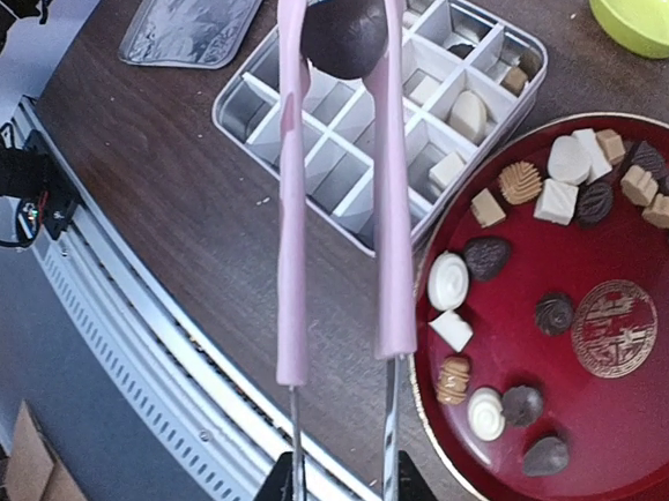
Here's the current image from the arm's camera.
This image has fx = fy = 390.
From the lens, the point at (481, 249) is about 24 centimeters away.
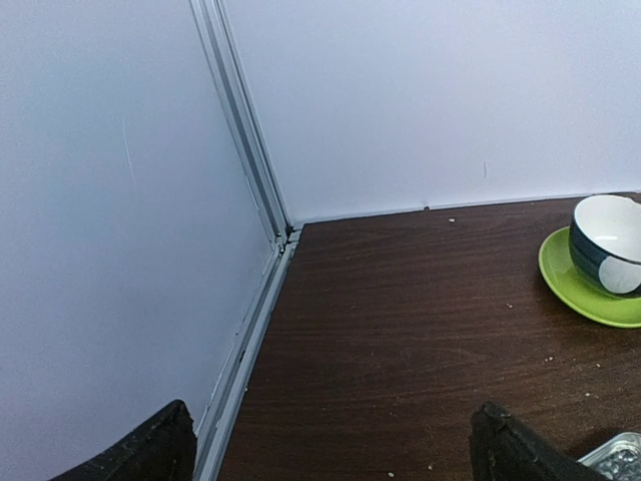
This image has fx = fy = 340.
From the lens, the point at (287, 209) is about 51 centimeters away.
